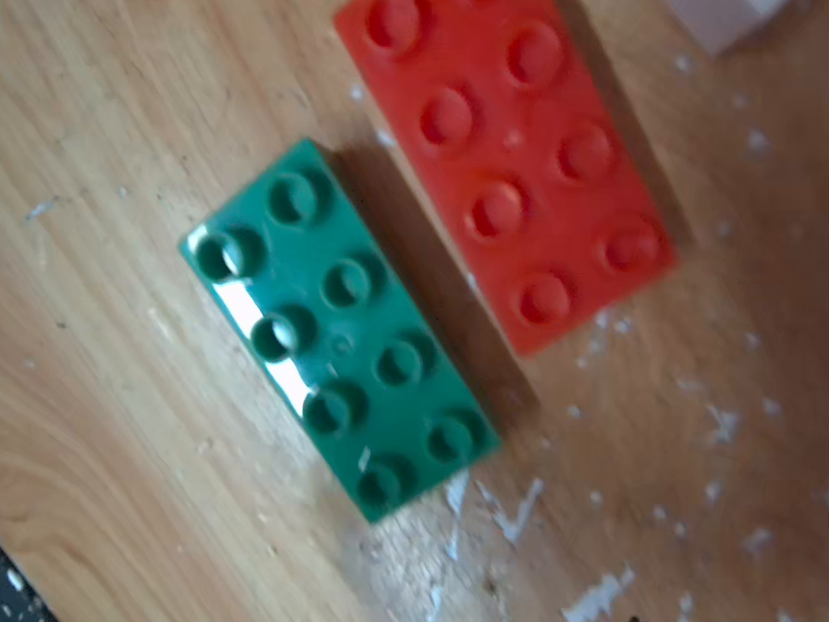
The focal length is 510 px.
Checking: how far is the green brick from my camera right now (cm)? Reply in plain English. Answer: That's 9.5cm.
real length of the green brick (cm)? Reply in plain English. Answer: Maybe 6.2cm.
Set the gripper width for the green brick: how wide is it (cm)? Reply in plain English. Answer: Around 3.1cm across.
